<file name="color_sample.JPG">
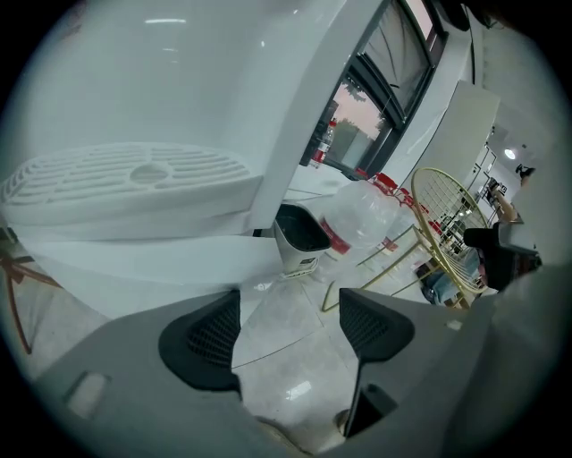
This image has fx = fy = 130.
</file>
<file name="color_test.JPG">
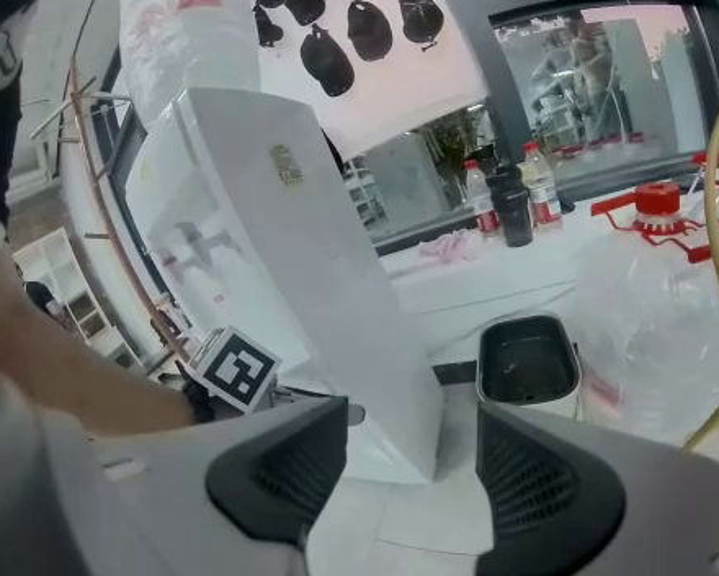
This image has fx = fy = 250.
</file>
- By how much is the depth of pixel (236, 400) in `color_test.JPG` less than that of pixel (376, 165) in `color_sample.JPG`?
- 954 mm.
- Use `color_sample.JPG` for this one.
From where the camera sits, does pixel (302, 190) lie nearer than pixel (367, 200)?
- No.
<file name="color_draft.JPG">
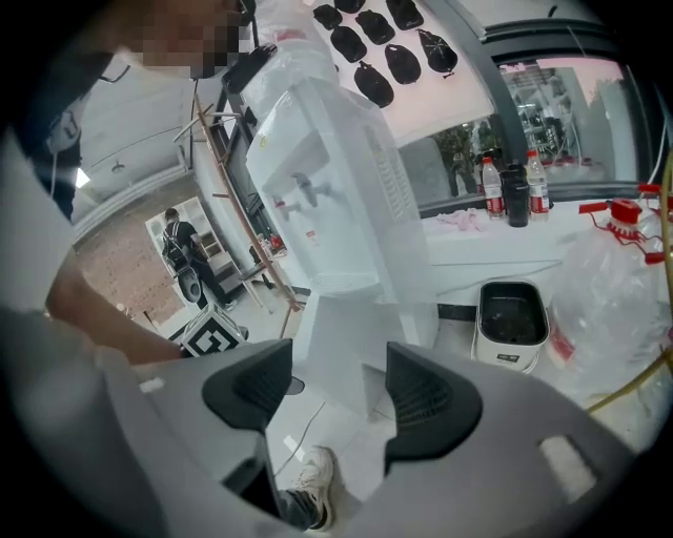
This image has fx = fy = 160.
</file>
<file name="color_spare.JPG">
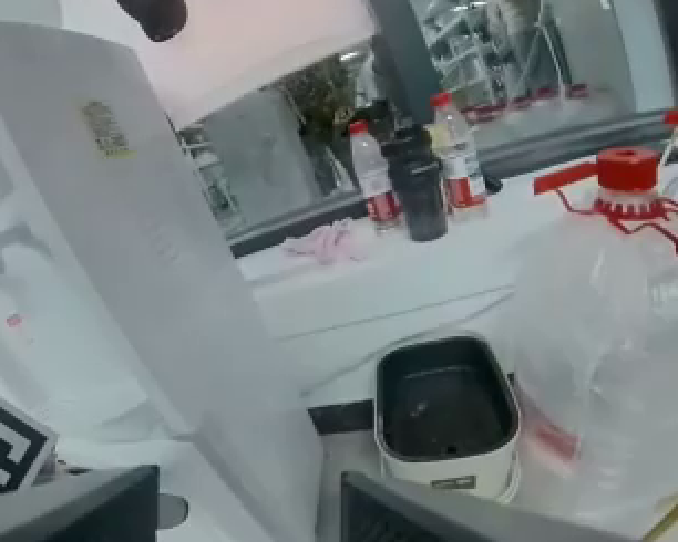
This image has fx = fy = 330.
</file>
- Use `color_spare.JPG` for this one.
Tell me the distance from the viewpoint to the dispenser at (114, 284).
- 247 mm.
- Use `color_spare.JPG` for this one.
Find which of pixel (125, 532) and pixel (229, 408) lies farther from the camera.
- Pixel (229, 408).
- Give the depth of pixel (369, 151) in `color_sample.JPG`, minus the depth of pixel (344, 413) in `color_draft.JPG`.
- 690 mm.
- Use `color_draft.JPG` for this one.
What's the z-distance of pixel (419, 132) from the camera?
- 578 mm.
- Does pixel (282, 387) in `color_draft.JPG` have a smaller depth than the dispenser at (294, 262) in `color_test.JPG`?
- Yes.
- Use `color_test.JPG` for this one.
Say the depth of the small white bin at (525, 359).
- 490 mm.
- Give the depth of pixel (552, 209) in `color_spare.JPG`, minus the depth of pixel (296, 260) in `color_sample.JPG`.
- 146 mm.
